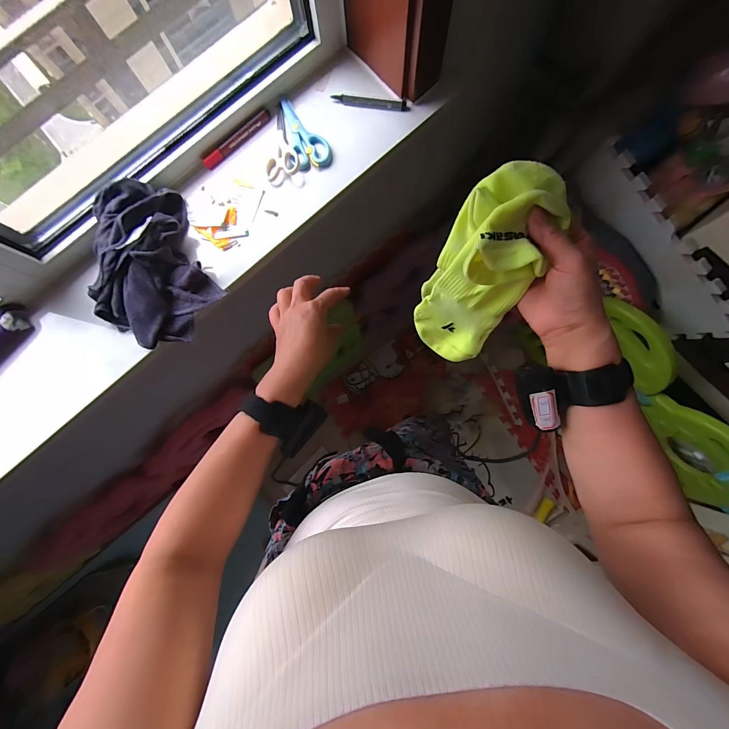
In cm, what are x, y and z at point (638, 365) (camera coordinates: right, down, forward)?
(76.2, 0.2, 89.3)

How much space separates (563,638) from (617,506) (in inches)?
7.64

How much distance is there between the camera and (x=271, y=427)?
34.8 cm

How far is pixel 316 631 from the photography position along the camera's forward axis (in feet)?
0.583

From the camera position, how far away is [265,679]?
0.535 ft

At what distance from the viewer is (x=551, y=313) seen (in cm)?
31.2

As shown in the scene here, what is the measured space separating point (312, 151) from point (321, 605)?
0.551m

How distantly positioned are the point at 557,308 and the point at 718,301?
2.616 ft

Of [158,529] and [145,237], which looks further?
[145,237]

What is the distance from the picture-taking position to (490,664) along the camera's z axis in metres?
0.154

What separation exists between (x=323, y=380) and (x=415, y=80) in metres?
1.029

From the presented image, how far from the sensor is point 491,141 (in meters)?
0.759

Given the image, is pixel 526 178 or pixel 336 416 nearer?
pixel 526 178

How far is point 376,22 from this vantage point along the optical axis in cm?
42.8

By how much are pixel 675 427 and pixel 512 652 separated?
1083mm

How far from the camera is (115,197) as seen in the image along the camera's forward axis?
0.435 m

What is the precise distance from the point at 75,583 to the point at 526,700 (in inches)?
60.86

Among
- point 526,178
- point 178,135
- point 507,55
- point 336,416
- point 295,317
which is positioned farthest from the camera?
point 336,416

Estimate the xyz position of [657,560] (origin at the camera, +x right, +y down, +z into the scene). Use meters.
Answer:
(0.240, 0.161, 0.263)

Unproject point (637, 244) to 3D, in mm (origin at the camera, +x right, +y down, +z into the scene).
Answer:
(674, -295, 791)

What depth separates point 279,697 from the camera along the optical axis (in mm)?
154

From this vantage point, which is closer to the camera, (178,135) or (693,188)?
(178,135)

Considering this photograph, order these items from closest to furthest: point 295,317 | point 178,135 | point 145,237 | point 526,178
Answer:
point 526,178 < point 295,317 < point 145,237 < point 178,135
